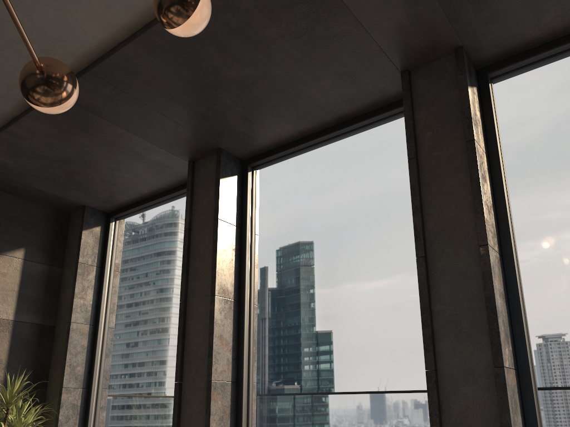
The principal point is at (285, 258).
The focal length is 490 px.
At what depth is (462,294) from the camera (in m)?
2.51

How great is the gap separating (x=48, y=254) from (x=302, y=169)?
113 inches

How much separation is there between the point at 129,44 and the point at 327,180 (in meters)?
1.56

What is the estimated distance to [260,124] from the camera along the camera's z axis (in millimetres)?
3591

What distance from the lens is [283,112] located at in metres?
3.45

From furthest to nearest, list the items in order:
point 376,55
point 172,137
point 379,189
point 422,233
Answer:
point 172,137 → point 379,189 → point 376,55 → point 422,233

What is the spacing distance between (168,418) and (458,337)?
252cm

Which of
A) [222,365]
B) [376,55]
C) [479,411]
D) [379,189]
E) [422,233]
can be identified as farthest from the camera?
[222,365]

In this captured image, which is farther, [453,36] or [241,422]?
[241,422]

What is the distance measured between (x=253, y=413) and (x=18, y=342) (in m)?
2.52

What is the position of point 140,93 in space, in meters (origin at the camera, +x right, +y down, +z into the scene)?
(-0.95, -1.09, 3.24)

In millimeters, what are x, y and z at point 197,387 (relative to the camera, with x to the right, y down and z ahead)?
(-619, 920, 3494)

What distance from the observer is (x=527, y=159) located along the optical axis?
274cm

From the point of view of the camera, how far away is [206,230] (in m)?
3.83

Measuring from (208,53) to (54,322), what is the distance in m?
3.28

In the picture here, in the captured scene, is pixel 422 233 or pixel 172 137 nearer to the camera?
pixel 422 233

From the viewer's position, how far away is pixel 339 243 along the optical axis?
11.1 ft

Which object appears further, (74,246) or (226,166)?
(74,246)

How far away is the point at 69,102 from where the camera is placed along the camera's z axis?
1727mm

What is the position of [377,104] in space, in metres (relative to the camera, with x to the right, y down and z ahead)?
(0.63, -1.05, 3.36)

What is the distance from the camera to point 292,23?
2.65 meters

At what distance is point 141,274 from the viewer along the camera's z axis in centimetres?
467

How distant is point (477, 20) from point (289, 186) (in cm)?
168
